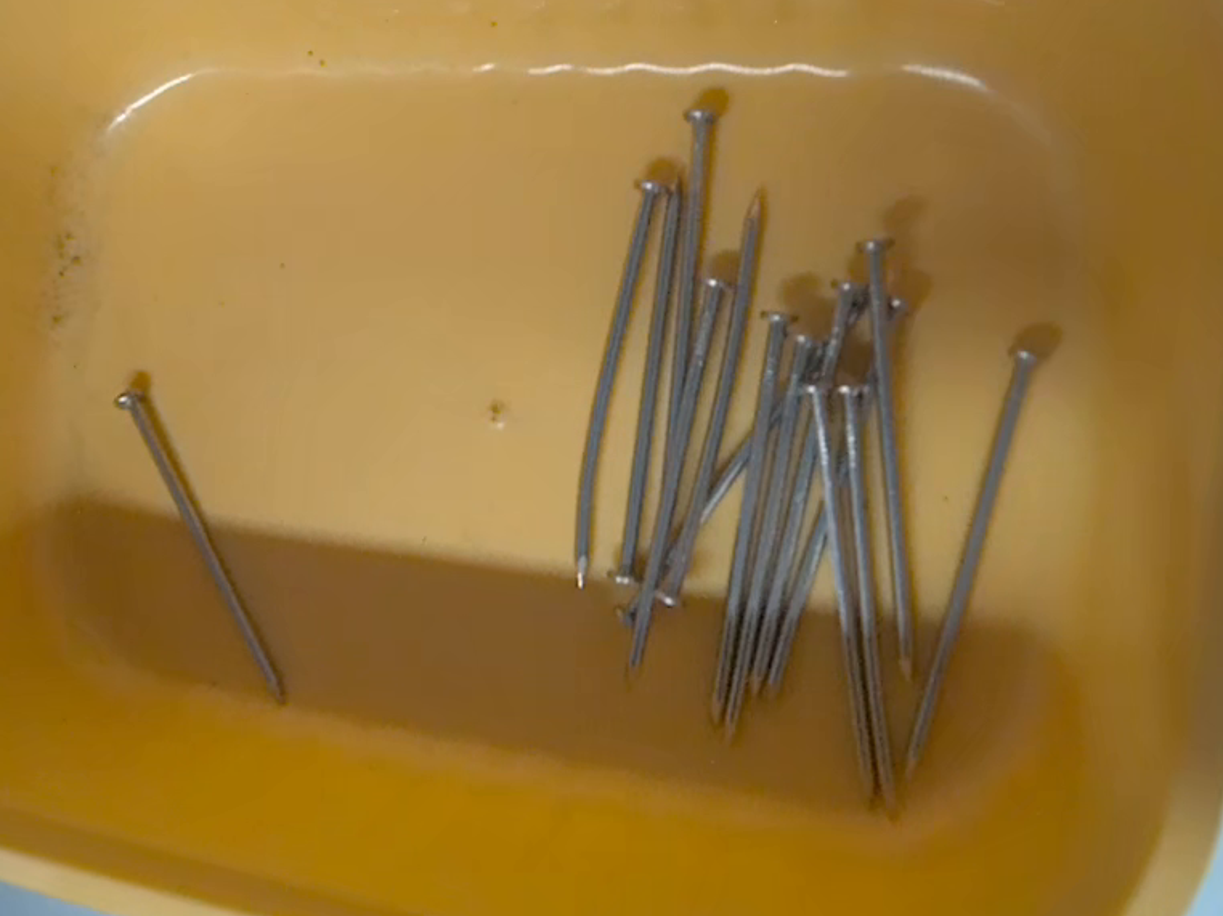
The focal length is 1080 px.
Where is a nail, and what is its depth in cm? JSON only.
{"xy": [130, 397], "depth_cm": 24.3}
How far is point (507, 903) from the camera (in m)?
0.177
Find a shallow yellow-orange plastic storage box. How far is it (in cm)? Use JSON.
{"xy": [238, 95], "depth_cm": 23.8}
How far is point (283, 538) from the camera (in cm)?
23.6
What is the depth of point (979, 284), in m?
0.194
